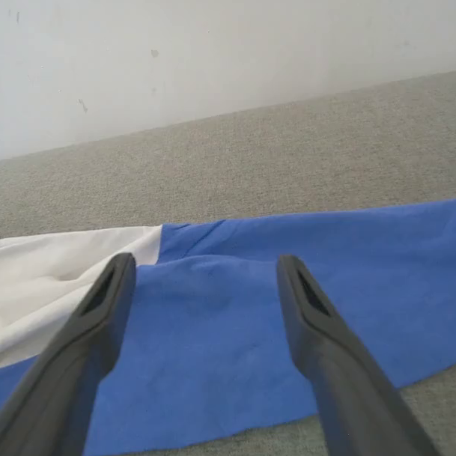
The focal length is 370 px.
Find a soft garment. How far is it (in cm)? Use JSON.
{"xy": [445, 275], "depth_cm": 18.6}
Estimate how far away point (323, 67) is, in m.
0.48
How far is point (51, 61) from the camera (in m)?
0.49
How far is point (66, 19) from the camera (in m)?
0.45
